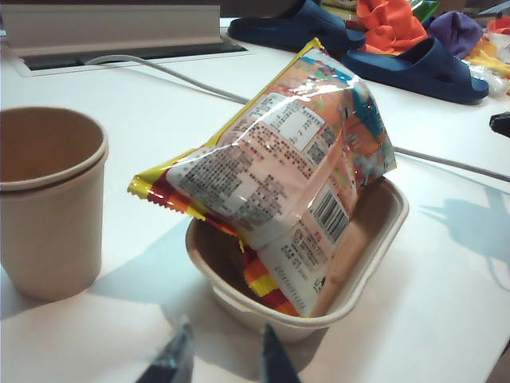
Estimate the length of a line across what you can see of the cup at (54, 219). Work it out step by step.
Real size: about 11.6 cm
Opposite edges: (54, 108), (54, 301)
Apparent size = 301 - 108 = 193 px
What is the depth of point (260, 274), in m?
0.22
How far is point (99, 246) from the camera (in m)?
0.23
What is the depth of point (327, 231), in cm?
22.5
